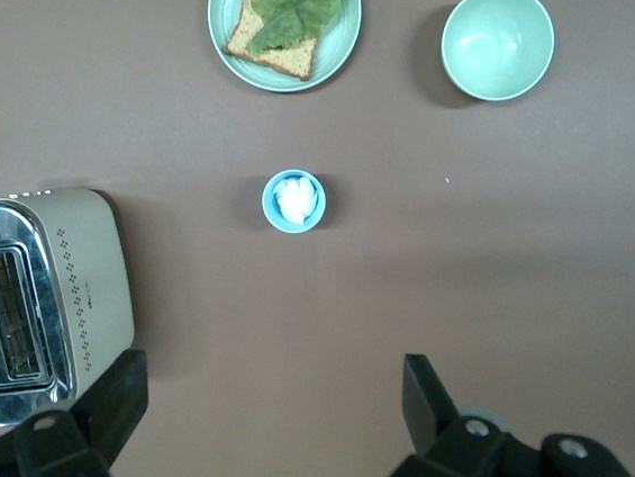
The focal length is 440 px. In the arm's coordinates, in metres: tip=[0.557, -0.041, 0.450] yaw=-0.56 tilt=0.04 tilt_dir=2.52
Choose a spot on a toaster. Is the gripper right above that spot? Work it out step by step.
Toaster: at (38, 253)
Spot straight below the gripper: (310, 229)
Gap right in the image: about -0.278 m
Gap up in the image: about 0.001 m
Image right, in the arm's axes = (cos(yaw), sin(yaw)) = (cos(-0.56), sin(-0.56)) = (0.847, -0.531)
Image up, in the arm's axes = (-sin(yaw), cos(yaw)) = (0.531, 0.847)
Move = gap right * image right + gap up * image up = -0.278 * (0.847, -0.531) + 0.001 * (0.531, 0.847) = (-0.235, 0.148) m
Goal = tip + move = (0.557, -0.041) + (-0.235, 0.148) = (0.322, 0.107) m
Length of the move = sqrt((-0.235)^2 + 0.148^2) = 0.278 m
Lined up (within 0.02 m)? 0.278 >= 0.02, so no
